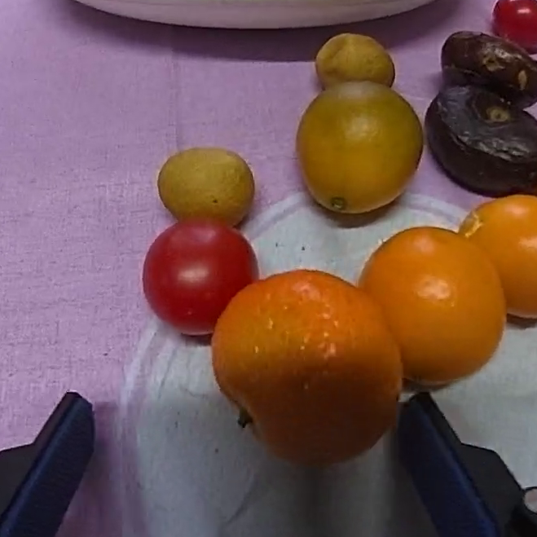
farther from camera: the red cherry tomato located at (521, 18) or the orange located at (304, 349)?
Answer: the red cherry tomato
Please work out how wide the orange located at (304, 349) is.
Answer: 34 mm
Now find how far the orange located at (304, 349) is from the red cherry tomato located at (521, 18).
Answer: 210 mm
